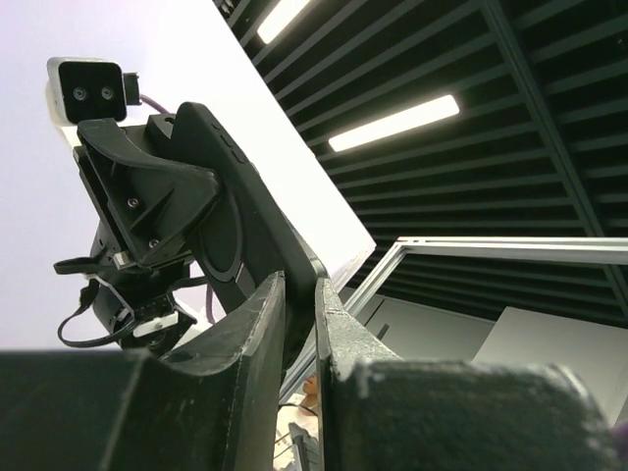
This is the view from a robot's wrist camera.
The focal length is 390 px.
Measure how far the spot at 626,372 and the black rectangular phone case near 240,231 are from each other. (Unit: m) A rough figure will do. roughly 3.2 m
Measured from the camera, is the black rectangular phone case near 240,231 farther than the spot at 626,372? No
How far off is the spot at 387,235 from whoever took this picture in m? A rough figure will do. Roughly 3.6 m from the viewpoint.
